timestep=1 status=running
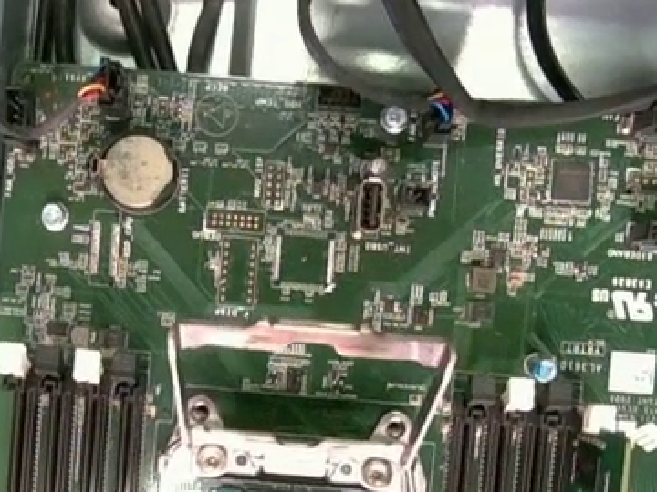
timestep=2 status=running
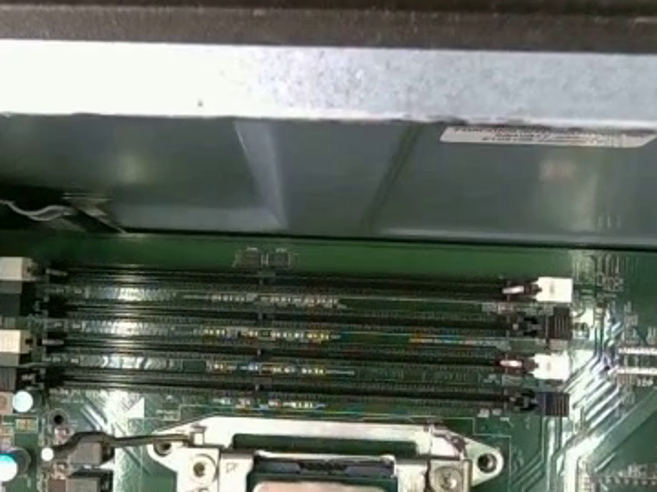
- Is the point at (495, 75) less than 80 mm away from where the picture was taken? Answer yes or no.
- Yes
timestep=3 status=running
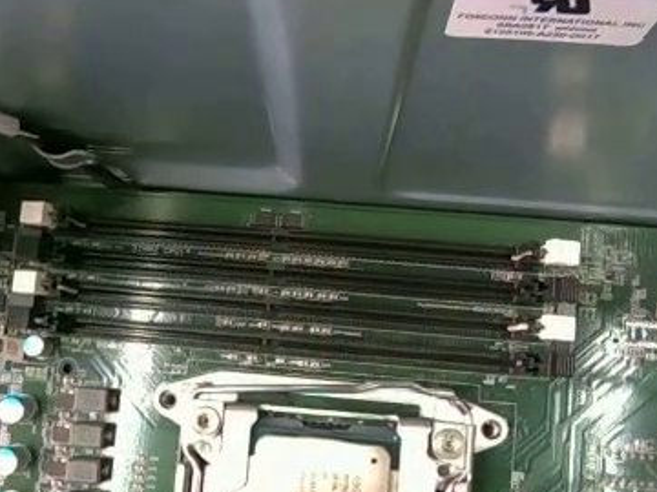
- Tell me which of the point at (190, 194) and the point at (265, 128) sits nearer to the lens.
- the point at (265, 128)
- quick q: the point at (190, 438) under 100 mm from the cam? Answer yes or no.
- No
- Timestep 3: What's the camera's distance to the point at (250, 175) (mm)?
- Estimated at 212 mm.
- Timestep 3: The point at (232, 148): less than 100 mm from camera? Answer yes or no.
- No
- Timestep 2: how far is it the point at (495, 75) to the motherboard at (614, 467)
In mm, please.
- I get 176 mm.
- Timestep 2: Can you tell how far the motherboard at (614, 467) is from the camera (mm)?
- Somewhere near 208 mm.
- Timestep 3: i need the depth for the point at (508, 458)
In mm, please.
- 206 mm or so.
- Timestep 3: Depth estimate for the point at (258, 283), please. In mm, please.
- I'd say 214 mm.
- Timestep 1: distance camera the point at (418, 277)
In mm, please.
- I'd say 208 mm.
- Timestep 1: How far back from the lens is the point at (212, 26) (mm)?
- About 224 mm from the camera.
